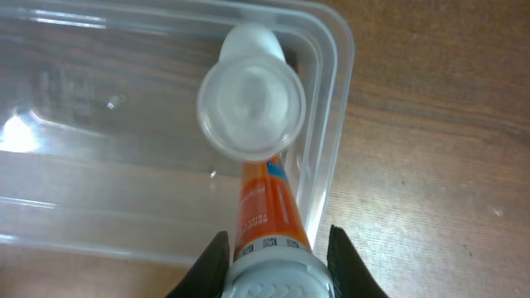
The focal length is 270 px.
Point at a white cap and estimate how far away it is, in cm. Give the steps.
Pixel: (278, 272)
Edges: (228, 272), (327, 272)
Apparent size = 327 - 228 = 99 px
Real size: about 2.8 cm
Depth = focal length * real size / apparent size = 270 * 2.8 / 99 = 7.6 cm
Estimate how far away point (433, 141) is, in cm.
22.0
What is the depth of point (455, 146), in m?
0.220
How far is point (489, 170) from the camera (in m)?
0.225
